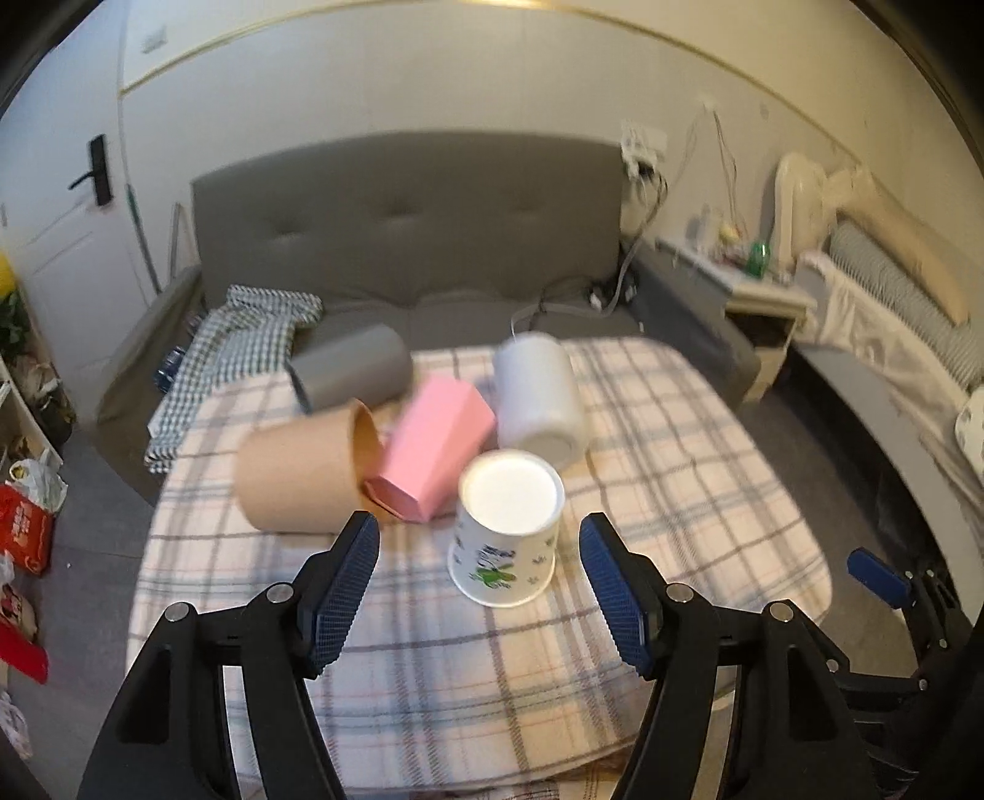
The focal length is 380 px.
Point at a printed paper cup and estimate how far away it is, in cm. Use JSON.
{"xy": [506, 527], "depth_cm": 17.5}
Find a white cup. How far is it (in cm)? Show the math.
Position in the image: (539, 400)
Opposite edges: (494, 406), (581, 398)
Apparent size = √((581 - 494)² + (406 - 398)²) = 87 px
Real size ≈ 6.6 cm
Depth = focal length × real size / apparent size = 380 × 6.6 / 87 = 28.8 cm
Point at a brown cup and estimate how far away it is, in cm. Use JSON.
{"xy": [302, 477], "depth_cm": 20.4}
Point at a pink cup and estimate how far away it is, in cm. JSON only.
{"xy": [434, 459], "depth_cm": 24.6}
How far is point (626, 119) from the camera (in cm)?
76.6
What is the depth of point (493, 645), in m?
0.201
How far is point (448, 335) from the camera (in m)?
0.828
